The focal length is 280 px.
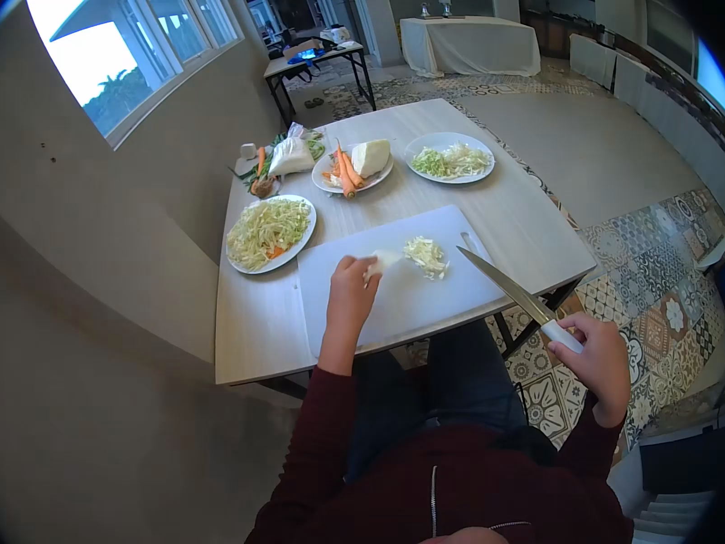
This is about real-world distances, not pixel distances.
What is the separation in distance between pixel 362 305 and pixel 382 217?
259 millimetres

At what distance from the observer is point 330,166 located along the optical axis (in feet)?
2.283

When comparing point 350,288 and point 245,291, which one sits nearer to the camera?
point 350,288

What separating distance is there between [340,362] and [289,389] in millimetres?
346

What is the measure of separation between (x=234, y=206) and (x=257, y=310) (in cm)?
36.9

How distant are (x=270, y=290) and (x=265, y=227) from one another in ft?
0.434

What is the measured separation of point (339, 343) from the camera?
373 millimetres

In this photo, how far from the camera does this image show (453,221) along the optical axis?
538 millimetres

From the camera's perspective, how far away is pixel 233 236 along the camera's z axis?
1.904ft

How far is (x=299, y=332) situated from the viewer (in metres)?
0.475

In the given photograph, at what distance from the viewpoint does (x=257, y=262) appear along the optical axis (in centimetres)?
55.0

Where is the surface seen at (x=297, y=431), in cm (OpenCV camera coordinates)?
(-9.3, 23.8, 35.9)

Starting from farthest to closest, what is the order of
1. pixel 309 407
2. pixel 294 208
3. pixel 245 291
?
pixel 294 208, pixel 245 291, pixel 309 407

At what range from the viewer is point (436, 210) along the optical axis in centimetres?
56.7

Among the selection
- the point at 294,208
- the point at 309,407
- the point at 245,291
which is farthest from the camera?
the point at 294,208

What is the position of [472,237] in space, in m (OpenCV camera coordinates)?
(0.211, -0.066, 0.505)

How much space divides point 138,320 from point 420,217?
0.684 meters

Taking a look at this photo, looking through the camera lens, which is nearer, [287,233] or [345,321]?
[345,321]

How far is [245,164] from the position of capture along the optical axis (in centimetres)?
85.1

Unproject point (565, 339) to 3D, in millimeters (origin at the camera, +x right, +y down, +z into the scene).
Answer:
(258, 82, 276)

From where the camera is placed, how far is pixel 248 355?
475 mm

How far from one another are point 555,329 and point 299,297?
0.434 m
